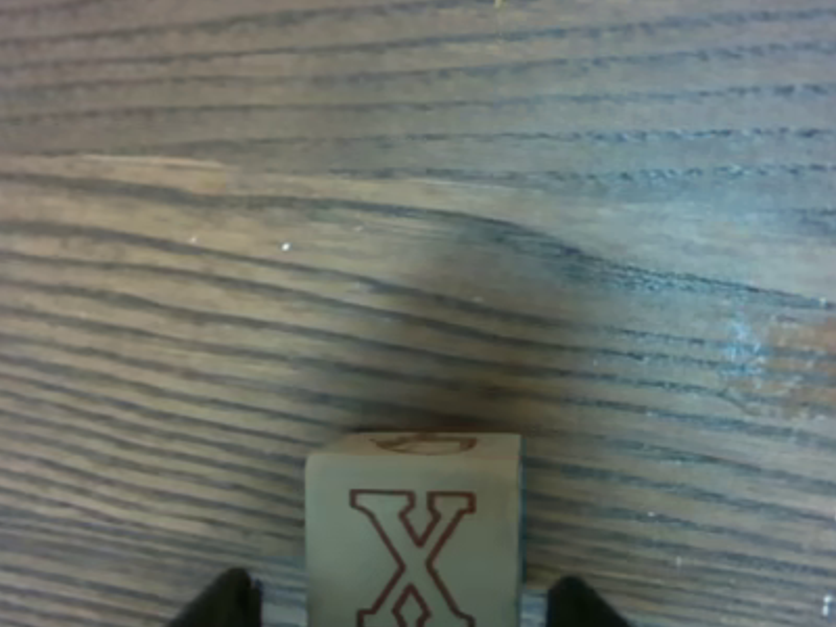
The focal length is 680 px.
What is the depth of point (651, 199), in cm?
12.0
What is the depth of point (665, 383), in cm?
11.9
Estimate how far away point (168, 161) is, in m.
0.13
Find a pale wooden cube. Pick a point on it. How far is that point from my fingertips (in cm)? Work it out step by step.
Where the fingertips would meet: pixel (419, 610), depth ≈ 9.5 cm
Pale wooden cube: pixel (414, 496), depth ≈ 9.1 cm
Forward = object depth - fingertip depth = 9.1 - 9.5 = -0.4 cm
Right of the fingertips ≈ -0.1 cm
Down from the fingertips ≈ -1.7 cm
Total distance = sqrt(forward^2 + right^2 + down^2) = sqrt((-0.4)^2 + (-0.1)^2 + (-1.7)^2) = 1.7 cm
